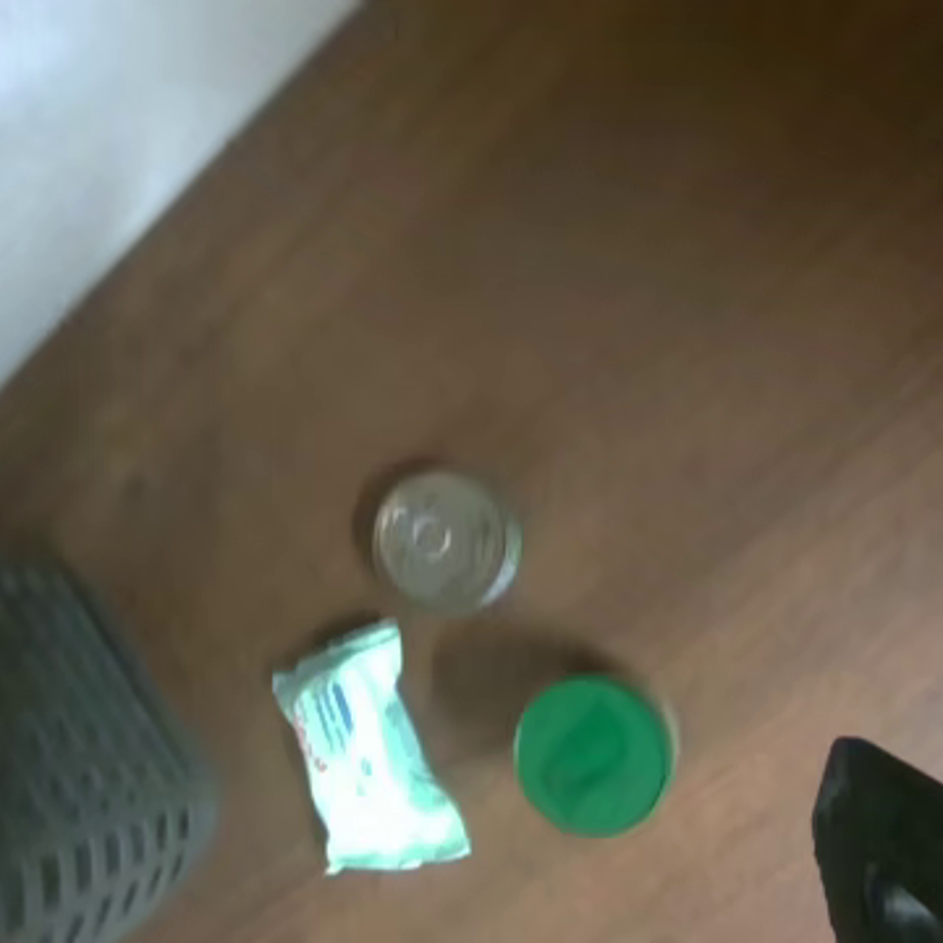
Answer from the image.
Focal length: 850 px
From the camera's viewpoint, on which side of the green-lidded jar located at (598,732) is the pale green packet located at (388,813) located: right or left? left
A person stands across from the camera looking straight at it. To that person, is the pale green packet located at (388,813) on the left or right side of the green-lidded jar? right
